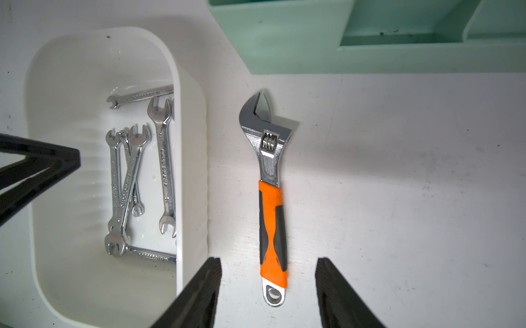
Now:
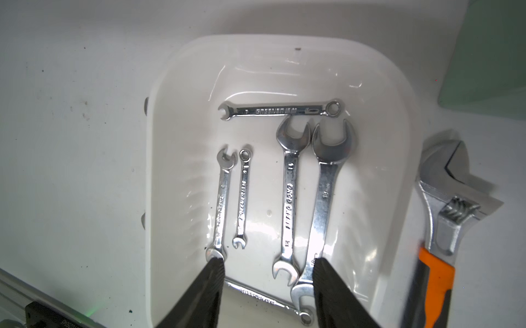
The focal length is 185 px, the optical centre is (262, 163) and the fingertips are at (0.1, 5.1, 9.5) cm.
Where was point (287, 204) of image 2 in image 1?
[162, 166]
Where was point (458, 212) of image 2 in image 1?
[270, 144]
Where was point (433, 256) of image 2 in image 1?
[263, 182]
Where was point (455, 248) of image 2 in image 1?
[275, 172]
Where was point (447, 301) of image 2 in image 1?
[279, 215]
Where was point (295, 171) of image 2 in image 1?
[164, 138]
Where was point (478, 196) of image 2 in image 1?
[276, 128]
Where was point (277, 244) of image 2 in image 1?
[162, 203]
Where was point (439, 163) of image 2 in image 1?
[249, 110]
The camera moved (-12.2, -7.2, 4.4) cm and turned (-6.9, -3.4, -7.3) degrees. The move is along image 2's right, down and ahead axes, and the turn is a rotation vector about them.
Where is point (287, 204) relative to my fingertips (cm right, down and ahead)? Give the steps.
Same point in image 1: (162, 166)
Lens distortion: small
Corrected for the turn = (162, 166) rotated by (6.9, 3.4, 7.3) degrees = (177, 132)
Shift in x = 177 − 287 = -110 px
Pixels from centre = 177 − 262 = -85 px
Depth = (focal length × move right − pixels from centre × move ahead) / shift = (185 × (-12.2) − (-85) × 4.4) / (-110) = (-2257 − (-374)) / (-110) = -1883 / (-110) = 17.1 cm
Right of the camera ≈ 2.3 cm
Down from the camera ≈ 3.6 cm
Offset = (right, down, depth) − fingertips = (2.3, 3.6, 17.1) − (0.1, 5.1, 9.5) = (2.2, -1.5, 7.6) cm
Between the fingers? no
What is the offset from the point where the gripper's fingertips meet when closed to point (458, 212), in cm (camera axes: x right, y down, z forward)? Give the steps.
Same point in image 1: (270, 144)
Lens distortion: small
Corrected for the turn = (270, 144) rotated by (6.9, 3.4, 7.3) degrees = (285, 123)
Shift in x = 285 − 458 = -173 px
Pixels from centre = 285 − 262 = 23 px
Depth = (focal length × move right − pixels from centre × move ahead) / shift = (185 × (-12.2) − 23 × 4.4) / (-173) = (-2257 − 101.2) / (-173) = -2358.2 / (-173) = 13.6 cm
Right of the camera ≈ 14.5 cm
Down from the camera ≈ 3.4 cm
Offset = (right, down, depth) − fingertips = (14.5, 3.4, 13.6) − (0.1, 5.1, 9.5) = (14.4, -1.7, 4.1) cm
Between the fingers? no
